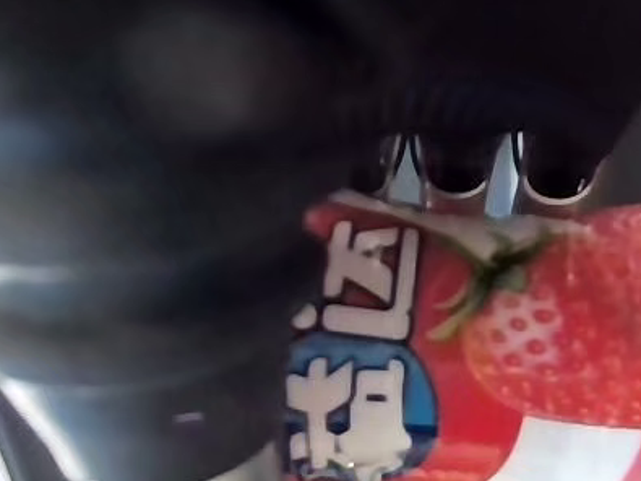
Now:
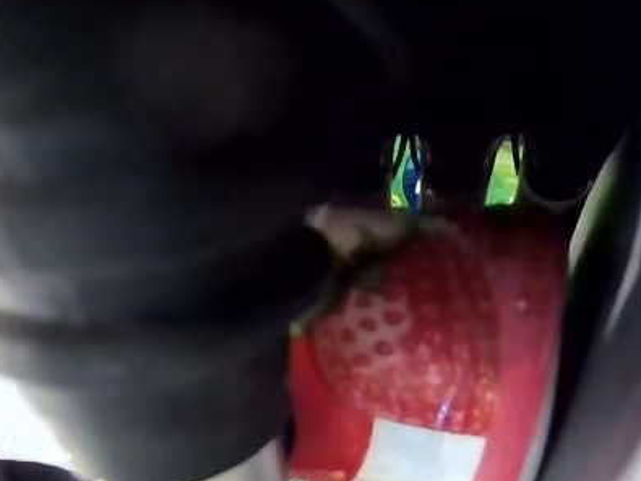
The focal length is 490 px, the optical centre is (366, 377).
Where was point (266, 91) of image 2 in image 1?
on the gripper
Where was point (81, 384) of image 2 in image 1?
on the gripper
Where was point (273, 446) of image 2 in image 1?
on the gripper
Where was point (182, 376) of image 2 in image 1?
on the gripper
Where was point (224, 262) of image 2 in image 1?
on the gripper
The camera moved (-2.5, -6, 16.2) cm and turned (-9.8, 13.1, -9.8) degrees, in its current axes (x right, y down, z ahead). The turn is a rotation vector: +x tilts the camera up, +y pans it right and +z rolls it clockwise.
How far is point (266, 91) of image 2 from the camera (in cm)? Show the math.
In image 1: it moves with the camera, so can't triangulate
Depth by eye ≈ 4.8 cm
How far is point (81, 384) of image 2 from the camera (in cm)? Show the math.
In image 1: it moves with the camera, so can't triangulate
Depth by eye ≈ 5.4 cm
